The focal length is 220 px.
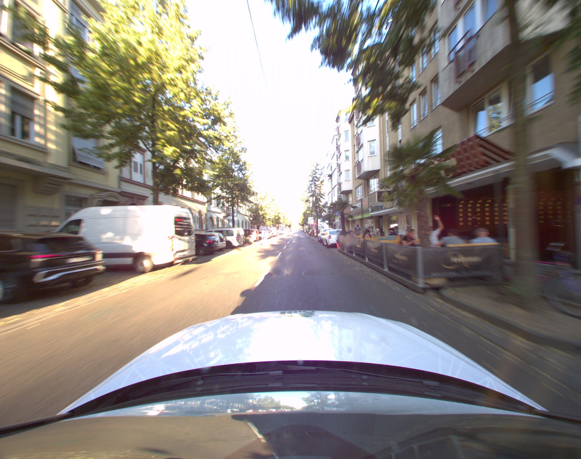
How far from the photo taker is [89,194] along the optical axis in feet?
42.0

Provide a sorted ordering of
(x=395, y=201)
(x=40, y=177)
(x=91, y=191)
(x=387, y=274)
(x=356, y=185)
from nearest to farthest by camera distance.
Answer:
(x=395, y=201) → (x=387, y=274) → (x=40, y=177) → (x=91, y=191) → (x=356, y=185)

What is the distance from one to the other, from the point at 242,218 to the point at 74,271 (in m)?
42.8

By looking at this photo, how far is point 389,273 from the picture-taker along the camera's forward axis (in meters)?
6.51

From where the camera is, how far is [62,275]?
5.30 metres

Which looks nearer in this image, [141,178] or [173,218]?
[173,218]

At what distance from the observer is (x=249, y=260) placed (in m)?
11.5

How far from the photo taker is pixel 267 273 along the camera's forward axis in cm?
772

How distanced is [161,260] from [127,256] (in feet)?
4.30

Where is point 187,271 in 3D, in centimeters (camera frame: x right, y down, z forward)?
(-430, 172, 870)

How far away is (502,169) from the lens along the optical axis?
6717 millimetres

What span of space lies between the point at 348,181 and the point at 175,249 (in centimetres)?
2531

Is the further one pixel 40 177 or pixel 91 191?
pixel 91 191

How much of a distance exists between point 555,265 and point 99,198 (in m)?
18.6

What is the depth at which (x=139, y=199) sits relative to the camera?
661 inches

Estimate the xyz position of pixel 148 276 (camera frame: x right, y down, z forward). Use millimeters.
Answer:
(-5293, 1724, 7883)

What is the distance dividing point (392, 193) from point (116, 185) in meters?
17.3

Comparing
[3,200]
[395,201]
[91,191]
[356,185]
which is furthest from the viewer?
[356,185]

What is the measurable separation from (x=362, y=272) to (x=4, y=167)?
14307 mm

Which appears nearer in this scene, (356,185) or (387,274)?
(387,274)

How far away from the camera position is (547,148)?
5430 mm

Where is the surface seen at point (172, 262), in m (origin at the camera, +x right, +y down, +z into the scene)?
(-5.68, 1.58, 10.09)

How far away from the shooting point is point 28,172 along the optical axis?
368 inches
